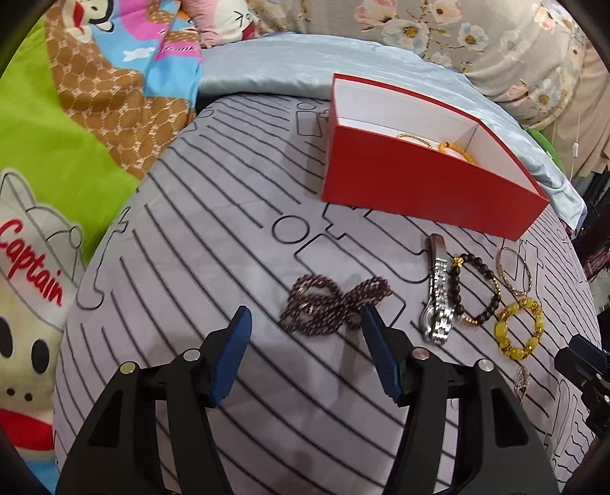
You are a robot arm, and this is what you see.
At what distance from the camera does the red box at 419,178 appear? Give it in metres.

0.148 m

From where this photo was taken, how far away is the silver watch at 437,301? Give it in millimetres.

135 mm

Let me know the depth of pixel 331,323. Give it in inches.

5.0 in

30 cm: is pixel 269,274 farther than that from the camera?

nope

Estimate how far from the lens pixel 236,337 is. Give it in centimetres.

9.2 cm

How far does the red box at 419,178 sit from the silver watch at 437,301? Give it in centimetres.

8.6 cm

